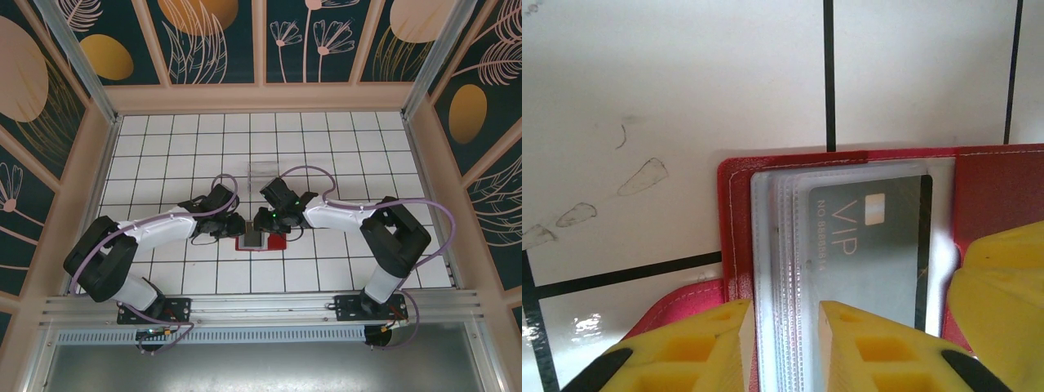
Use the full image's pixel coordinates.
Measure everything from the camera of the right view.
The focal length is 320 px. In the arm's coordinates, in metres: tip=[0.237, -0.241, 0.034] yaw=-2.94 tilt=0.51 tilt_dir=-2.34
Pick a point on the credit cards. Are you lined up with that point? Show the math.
Credit cards: pixel (873, 245)
Going straight down, the gripper lands at: (763, 289)
Gap right in the picture ~ 0.041 m
Gap up in the picture ~ 0.012 m
Picture right, in the arm's axes = (cos(yaw), sin(yaw)) = (cos(-2.94), sin(-2.94)) = (-0.980, -0.200)
Picture up, in the arm's axes = (-sin(yaw), cos(yaw)) = (0.200, -0.980)
Move = gap right * picture right + gap up * picture up = 0.041 * (-0.980, -0.200) + 0.012 * (0.200, -0.980) = (-0.038, -0.020) m
New position = tip + move = (0.237, -0.241) + (-0.038, -0.020) = (0.199, -0.261) m
Length of the move = sqrt((-0.038)**2 + (-0.020)**2) = 0.043 m
Lined up (within 0.02 m)? 0.043 >= 0.02, so no
